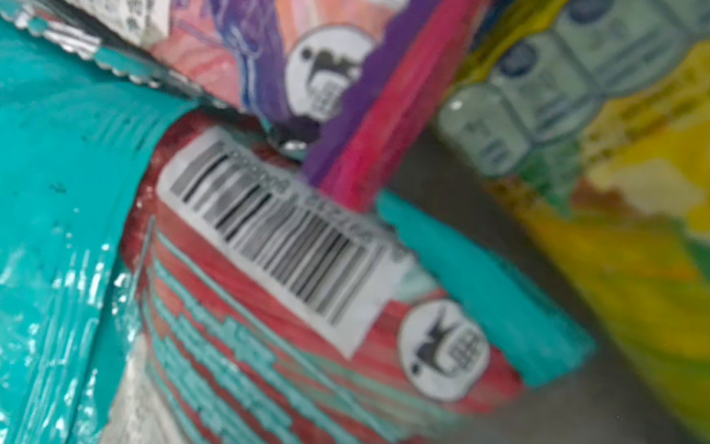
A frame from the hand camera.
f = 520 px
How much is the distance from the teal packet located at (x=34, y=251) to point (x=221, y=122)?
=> approx 0.038 m
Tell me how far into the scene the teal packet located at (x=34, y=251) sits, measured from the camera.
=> I'd say 0.075 m.
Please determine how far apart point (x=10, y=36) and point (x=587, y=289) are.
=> 0.099 m or so.
